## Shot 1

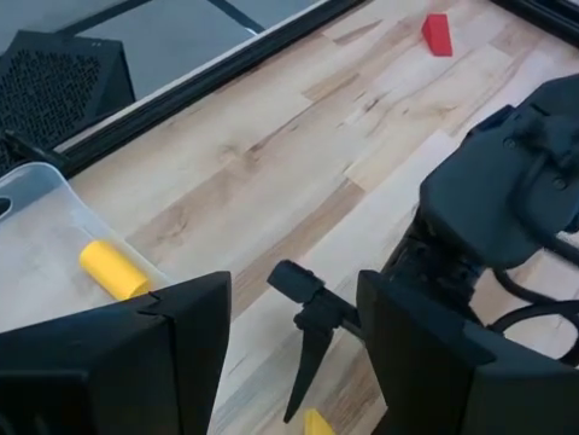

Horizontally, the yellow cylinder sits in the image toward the left.
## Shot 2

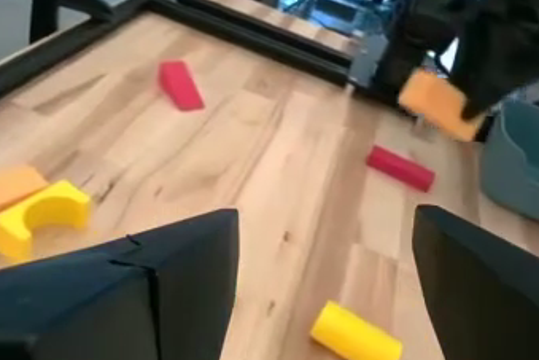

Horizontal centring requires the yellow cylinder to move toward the left.
